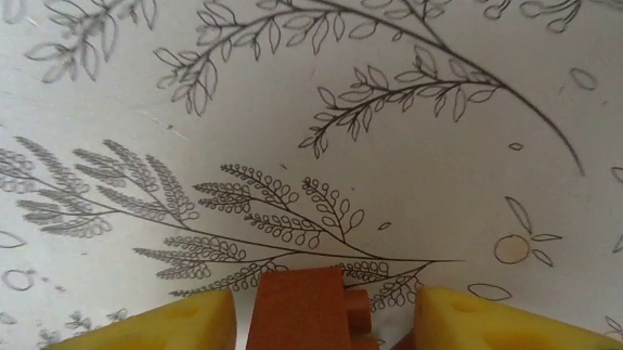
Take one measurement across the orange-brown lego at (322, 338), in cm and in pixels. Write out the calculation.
True size: about 2.5 cm
Opposite edges: (248, 338), (371, 338)
Apparent size = 371 - 248 = 123 px
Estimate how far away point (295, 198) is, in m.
0.096
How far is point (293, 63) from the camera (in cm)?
8.8
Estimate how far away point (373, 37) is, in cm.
8.7
